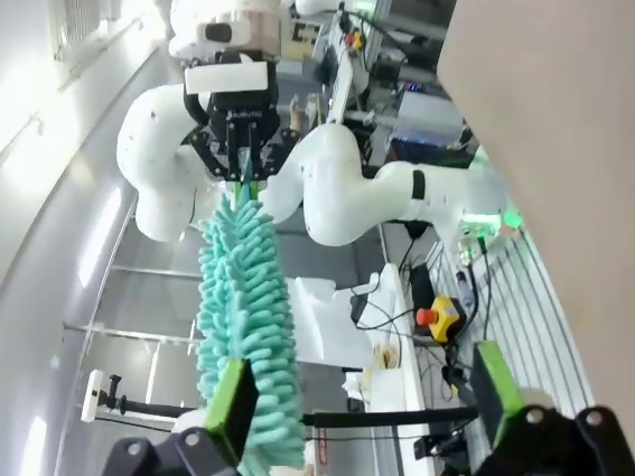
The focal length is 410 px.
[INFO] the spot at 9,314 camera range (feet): 6
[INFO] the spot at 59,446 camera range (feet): 7
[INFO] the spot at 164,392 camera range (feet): 8
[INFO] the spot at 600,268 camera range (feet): 1
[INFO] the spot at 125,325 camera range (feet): 9
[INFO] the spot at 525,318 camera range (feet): 2
